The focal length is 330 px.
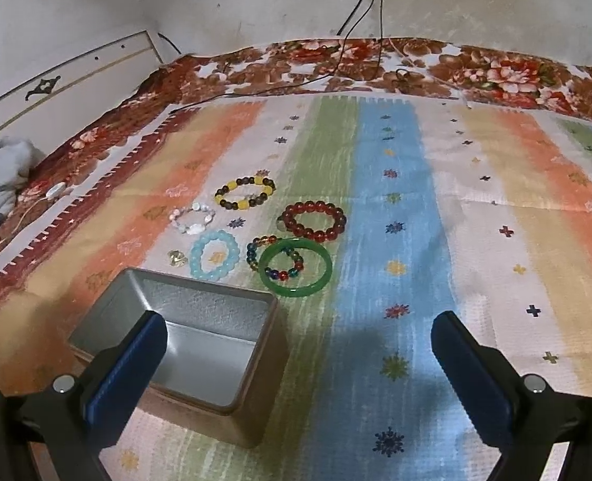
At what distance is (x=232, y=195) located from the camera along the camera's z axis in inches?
17.63

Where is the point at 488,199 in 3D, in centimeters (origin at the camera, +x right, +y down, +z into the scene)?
(25.3, -5.1, 37.0)

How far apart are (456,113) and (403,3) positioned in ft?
1.85

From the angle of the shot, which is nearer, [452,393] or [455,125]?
[452,393]

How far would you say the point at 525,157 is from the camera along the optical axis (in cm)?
44.4

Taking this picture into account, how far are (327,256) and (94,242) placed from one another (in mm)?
324

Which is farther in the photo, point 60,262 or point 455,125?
point 455,125

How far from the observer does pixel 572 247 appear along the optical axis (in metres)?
0.29

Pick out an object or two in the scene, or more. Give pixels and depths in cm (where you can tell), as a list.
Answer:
- small gold trinket (177, 258): 35.5 cm
- bedspread (538, 253): 29.1 cm
- green bangle (296, 273)

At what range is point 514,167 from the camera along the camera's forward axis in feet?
1.39

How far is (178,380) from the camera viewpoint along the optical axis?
0.790ft

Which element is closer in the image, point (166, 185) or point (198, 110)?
point (166, 185)

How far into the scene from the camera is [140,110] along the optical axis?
82.5cm

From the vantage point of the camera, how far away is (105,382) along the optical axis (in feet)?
0.22

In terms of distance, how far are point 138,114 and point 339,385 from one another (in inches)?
35.55

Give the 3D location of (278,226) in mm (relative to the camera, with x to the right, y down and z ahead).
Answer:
(-20, -17, 385)

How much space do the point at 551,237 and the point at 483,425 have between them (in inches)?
14.11

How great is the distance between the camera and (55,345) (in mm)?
259
